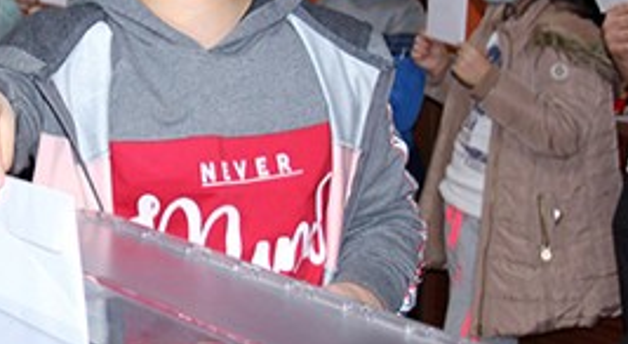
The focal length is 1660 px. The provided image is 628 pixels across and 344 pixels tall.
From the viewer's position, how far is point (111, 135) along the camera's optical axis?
5.42 feet

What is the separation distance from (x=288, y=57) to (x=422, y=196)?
207 centimetres

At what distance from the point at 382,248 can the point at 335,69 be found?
0.64 feet

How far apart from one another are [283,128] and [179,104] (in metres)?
0.11

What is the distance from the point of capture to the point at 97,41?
1683 mm

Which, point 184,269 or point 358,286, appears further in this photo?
point 358,286

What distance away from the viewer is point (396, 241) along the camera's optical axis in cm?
174

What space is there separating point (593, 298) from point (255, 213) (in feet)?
6.12

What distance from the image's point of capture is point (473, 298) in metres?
3.45

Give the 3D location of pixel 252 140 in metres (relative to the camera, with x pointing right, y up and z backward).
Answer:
(-0.06, 0.03, -1.68)

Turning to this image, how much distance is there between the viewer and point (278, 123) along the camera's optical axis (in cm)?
170

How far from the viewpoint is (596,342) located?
3.65 m

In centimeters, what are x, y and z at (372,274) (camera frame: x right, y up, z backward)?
(6, -10, -169)

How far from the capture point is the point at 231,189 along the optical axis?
5.43 feet

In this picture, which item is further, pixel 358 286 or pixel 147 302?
pixel 358 286

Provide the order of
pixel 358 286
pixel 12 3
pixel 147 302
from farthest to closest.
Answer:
1. pixel 12 3
2. pixel 358 286
3. pixel 147 302

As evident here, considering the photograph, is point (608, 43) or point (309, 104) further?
point (608, 43)

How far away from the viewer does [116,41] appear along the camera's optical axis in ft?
5.56

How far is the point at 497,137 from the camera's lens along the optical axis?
3403 mm

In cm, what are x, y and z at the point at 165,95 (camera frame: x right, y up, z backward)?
(-15, 8, -168)

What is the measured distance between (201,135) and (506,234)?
1780mm

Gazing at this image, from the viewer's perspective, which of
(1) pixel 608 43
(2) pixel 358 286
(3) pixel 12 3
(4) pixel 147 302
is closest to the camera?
(4) pixel 147 302

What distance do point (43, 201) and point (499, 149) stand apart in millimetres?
2337
